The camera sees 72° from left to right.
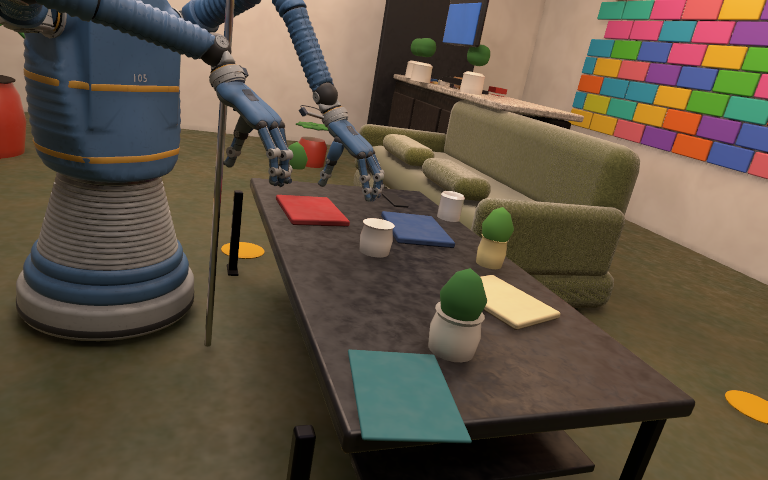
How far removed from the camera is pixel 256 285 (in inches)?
96.03

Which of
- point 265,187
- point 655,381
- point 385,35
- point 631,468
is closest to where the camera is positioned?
point 655,381

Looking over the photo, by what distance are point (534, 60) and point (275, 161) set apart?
5948 millimetres

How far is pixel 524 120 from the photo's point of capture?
338.2 cm

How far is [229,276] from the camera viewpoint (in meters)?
2.480

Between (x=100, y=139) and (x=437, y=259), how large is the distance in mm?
1147

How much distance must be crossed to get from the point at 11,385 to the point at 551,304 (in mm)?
1625

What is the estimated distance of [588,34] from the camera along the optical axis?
5630mm

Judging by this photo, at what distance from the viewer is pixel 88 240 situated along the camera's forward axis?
5.739 feet

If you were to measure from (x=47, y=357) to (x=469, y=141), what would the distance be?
3018mm

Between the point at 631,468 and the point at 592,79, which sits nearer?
the point at 631,468

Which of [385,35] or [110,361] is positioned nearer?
[110,361]

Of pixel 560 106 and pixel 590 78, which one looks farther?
pixel 560 106

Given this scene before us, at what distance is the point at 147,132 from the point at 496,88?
11.058 feet

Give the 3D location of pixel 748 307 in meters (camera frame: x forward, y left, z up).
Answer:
(3.290, -2.267, -0.420)

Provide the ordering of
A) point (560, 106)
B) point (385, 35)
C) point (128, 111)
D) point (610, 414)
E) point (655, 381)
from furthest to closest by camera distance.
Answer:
point (560, 106), point (385, 35), point (128, 111), point (655, 381), point (610, 414)

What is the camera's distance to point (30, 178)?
3.298 m

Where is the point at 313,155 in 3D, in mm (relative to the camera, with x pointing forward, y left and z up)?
(4834, 644, 772)

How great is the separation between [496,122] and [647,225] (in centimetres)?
213.9

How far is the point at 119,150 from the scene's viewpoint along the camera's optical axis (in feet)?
5.603

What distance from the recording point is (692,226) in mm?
4391

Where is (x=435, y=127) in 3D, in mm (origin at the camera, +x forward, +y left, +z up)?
(4534, -441, 964)

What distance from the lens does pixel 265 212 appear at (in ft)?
6.463
